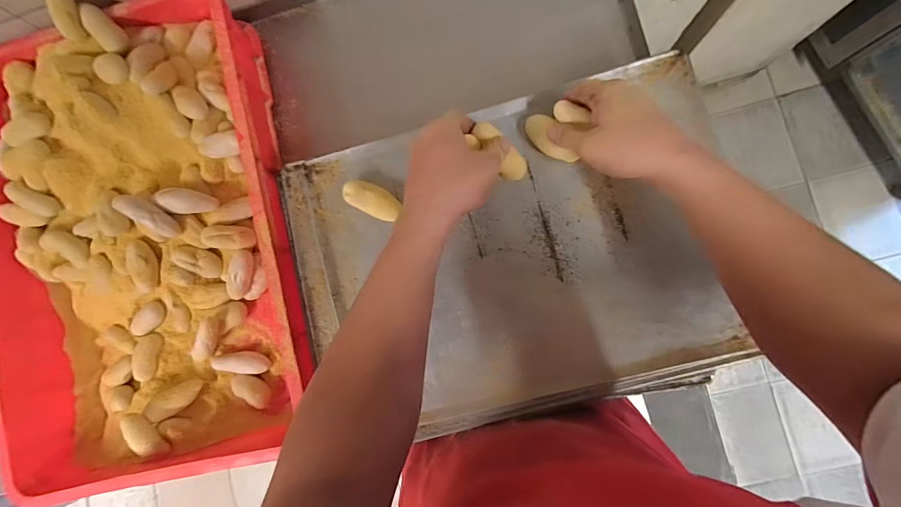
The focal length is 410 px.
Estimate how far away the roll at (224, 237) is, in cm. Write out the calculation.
Opposite edges: (199, 236), (256, 237)
Real span ≈ 7.5 cm
Span in the image = sqrt((256 - 199)^2 + (237 - 236)^2) = 57 px
Distance from the camera = focal length * real span / span in the image = 410 * 7.5 / 57 = 53.9 cm
